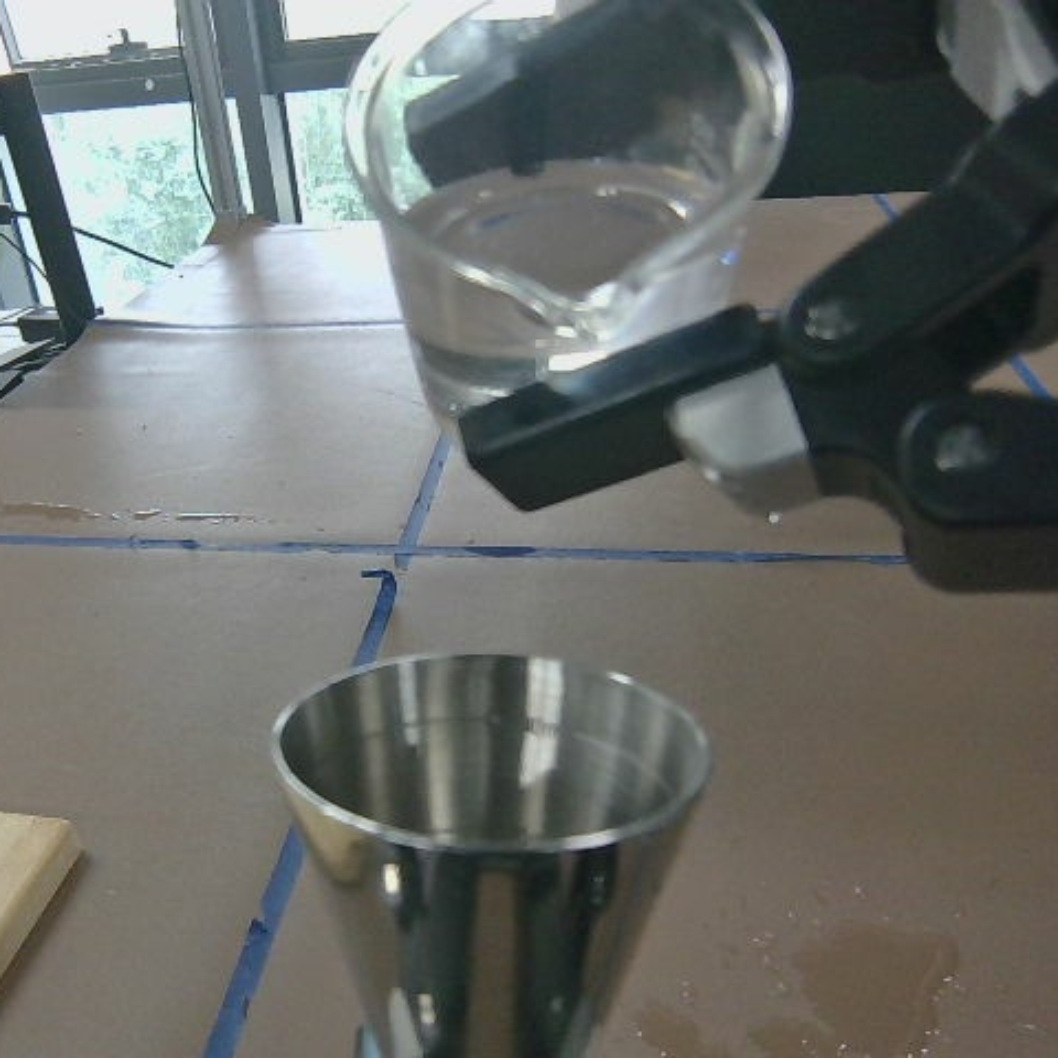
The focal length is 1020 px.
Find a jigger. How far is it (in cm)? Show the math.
Location: (474, 935)
Edge pixels: (309, 856), (671, 856)
Size in the image = 671 - 309 = 362 px
Actual size ≈ 5.6 cm
Distance from the camera = focal length · actual size / size in the image = 1020 · 5.6 / 362 = 15.8 cm
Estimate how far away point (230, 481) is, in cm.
70.3
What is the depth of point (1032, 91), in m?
0.12
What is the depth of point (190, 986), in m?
0.36
